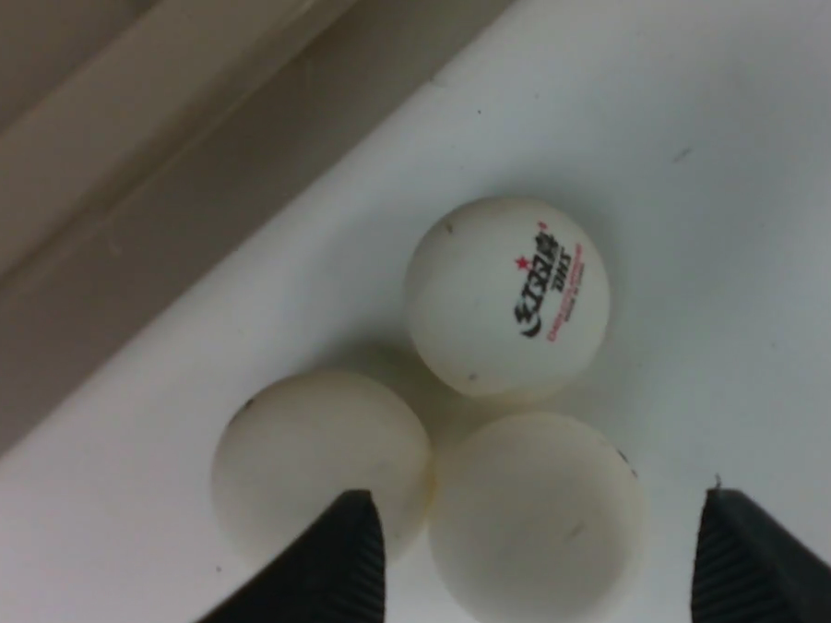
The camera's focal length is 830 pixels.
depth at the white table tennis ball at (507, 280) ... 14cm.
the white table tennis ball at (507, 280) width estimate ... 4cm.
